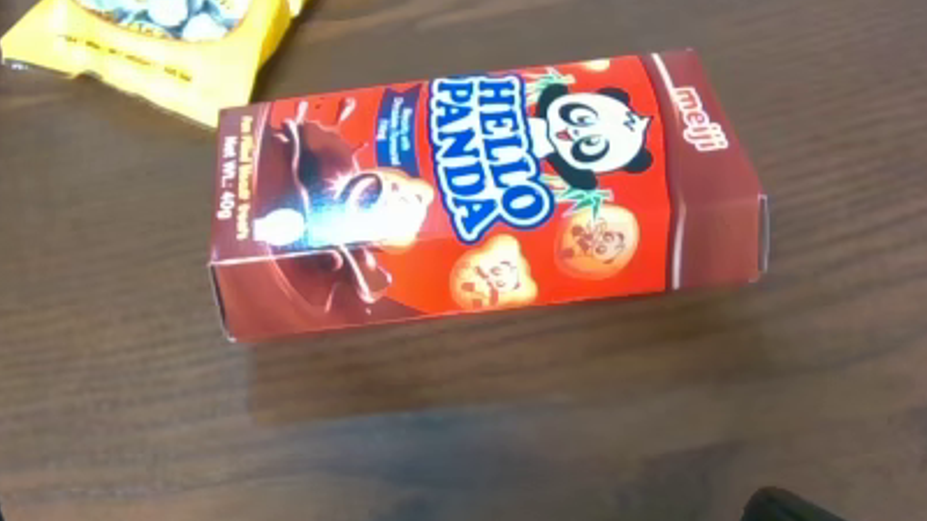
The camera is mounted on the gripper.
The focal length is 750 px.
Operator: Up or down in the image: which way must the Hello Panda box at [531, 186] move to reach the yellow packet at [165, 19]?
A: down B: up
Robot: B
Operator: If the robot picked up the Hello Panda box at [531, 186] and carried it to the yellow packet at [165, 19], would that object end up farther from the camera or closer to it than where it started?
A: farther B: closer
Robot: A
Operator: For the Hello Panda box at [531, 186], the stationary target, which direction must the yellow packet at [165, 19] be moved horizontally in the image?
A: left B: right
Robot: B
